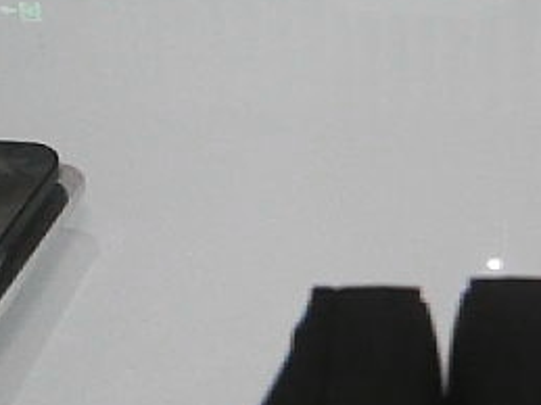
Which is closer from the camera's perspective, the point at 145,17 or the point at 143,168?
the point at 143,168

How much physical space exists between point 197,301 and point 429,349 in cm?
34.3

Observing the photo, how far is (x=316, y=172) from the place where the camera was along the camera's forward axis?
1.711 ft

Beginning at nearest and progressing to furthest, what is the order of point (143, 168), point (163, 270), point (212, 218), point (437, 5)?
point (163, 270)
point (212, 218)
point (143, 168)
point (437, 5)

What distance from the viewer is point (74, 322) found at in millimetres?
433

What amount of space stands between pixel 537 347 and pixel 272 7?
0.637 meters

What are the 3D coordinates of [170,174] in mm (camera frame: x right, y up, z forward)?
(-49, 15, 528)

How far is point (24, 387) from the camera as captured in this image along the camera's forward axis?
1.321 ft

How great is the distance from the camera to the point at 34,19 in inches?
28.29

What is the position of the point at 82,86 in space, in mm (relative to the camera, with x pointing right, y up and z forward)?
(-109, 69, 622)

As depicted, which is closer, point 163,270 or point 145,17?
point 163,270

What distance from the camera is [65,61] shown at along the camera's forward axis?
2.144 feet

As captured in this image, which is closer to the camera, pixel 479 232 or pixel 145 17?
pixel 479 232

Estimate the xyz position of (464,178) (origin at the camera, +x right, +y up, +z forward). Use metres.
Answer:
(0.096, 0.011, 0.506)

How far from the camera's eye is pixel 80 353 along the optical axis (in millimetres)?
417

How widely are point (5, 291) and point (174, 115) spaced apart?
197 mm

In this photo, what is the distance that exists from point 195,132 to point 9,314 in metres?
0.162

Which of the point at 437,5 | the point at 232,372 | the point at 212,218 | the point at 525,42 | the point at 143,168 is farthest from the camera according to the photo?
the point at 437,5

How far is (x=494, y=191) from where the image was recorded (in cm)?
49.5

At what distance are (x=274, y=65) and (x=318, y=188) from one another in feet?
0.493

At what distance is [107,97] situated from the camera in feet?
2.000

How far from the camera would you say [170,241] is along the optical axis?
0.477 metres

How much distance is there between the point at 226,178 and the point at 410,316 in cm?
41.7
